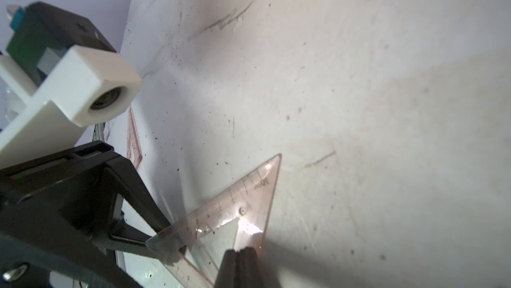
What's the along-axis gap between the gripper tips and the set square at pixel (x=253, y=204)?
That'd be 0.7 in.
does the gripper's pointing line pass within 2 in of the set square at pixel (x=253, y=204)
Yes.
